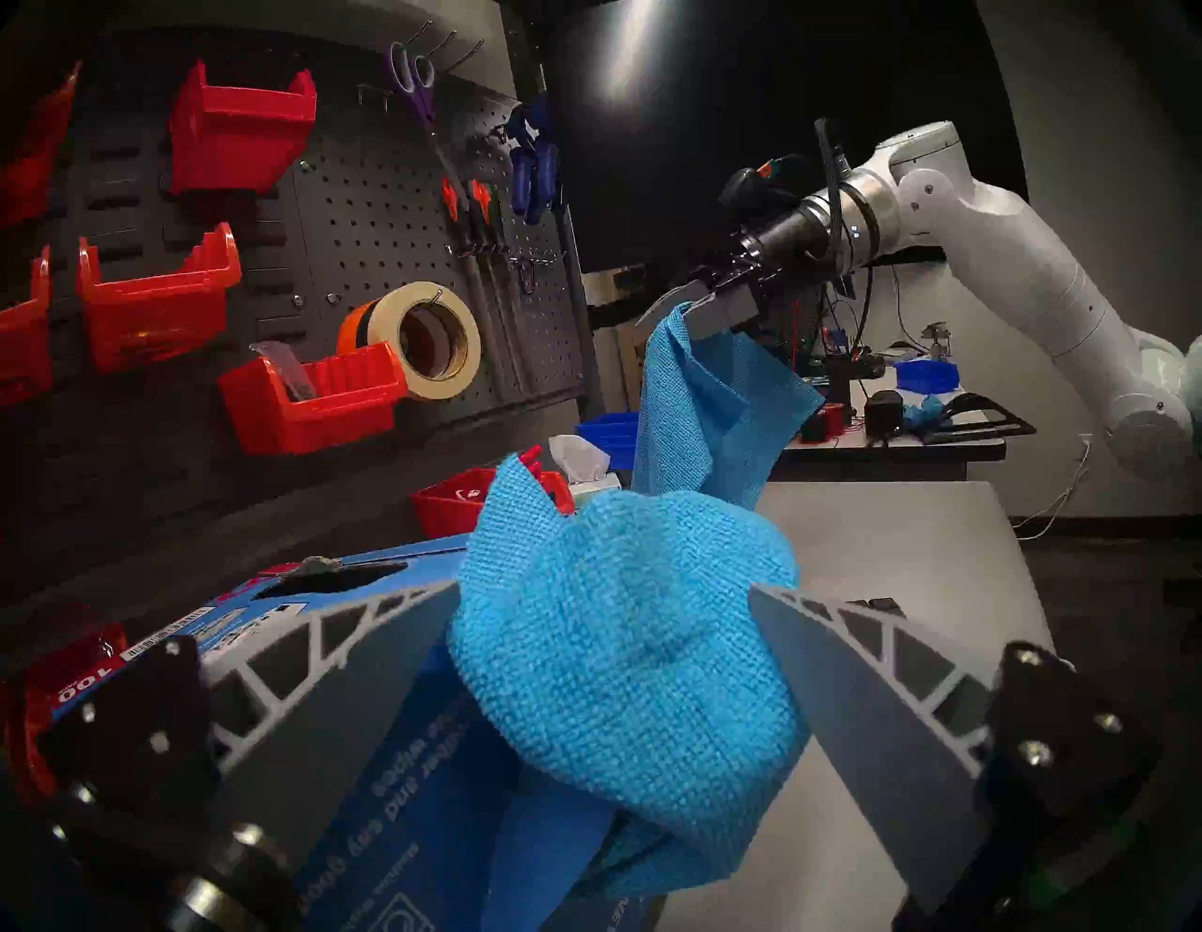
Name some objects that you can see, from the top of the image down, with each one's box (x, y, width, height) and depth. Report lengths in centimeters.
1. large black screen: [545, 0, 481, 271], 52.7 cm
2. purple scissors: [385, 19, 99, 112], 43.2 cm
3. red plastic bin: [170, 60, 146, 134], 27.4 cm
4. blue clamp: [504, 93, 57, 132], 64.1 cm
5. tape roll: [339, 281, 143, 120], 49.4 cm
6. red plastic bin: [219, 343, 188, 111], 33.8 cm
7. blue plastic bin: [895, 359, 65, 36], 123.4 cm
8. blue plastic bin: [576, 412, 63, 58], 73.9 cm
9. red plastic bin: [409, 446, 165, 92], 46.9 cm
10. white tissue box: [569, 472, 52, 37], 70.1 cm

